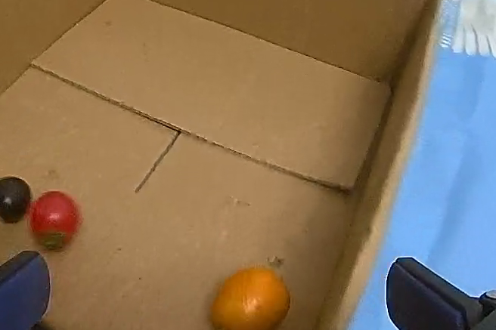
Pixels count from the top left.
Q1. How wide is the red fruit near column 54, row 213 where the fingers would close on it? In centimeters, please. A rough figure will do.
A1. 3 cm

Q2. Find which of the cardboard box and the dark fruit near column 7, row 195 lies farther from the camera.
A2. the cardboard box

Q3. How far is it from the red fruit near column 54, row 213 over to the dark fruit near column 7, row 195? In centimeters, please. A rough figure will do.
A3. 3 cm

